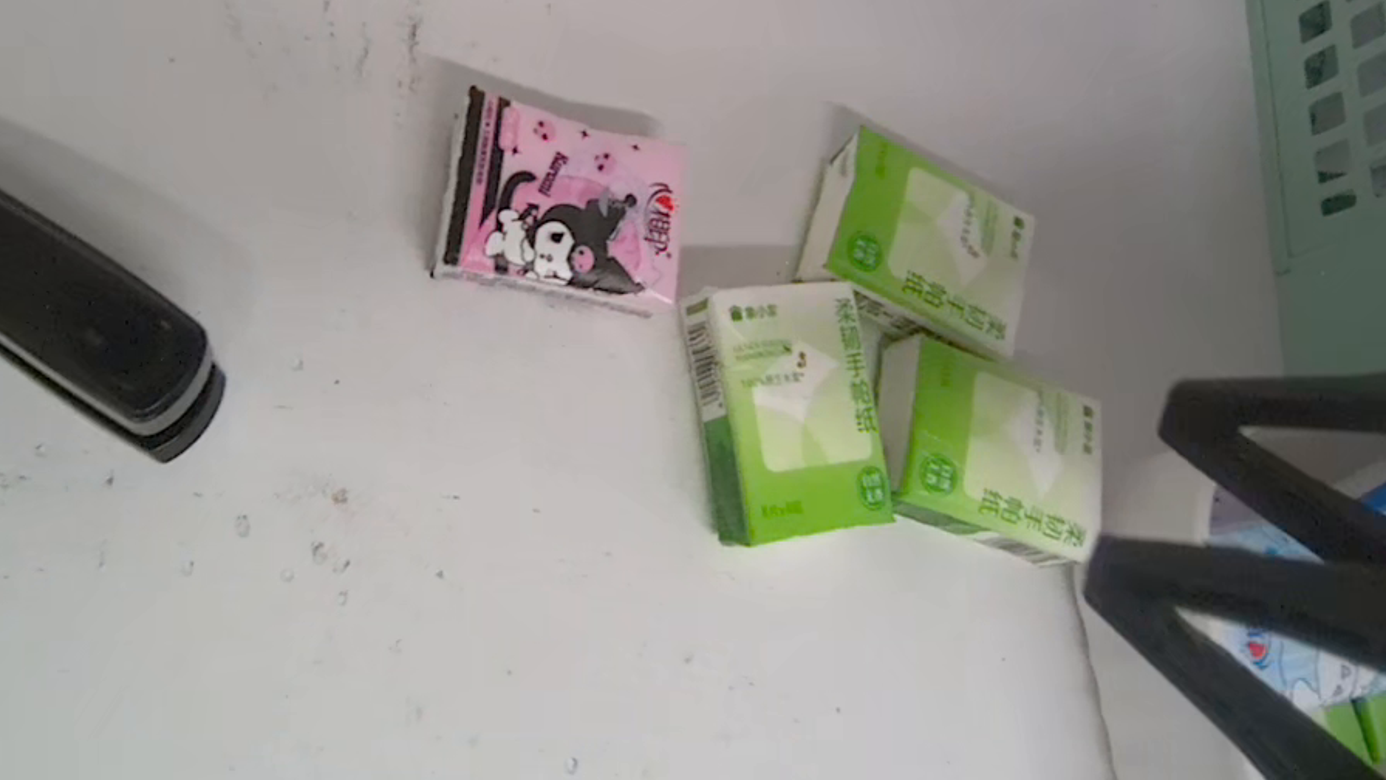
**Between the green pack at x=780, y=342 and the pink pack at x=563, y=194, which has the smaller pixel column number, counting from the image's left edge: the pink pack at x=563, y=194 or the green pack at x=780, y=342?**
the pink pack

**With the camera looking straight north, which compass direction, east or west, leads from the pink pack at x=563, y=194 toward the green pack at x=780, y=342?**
east

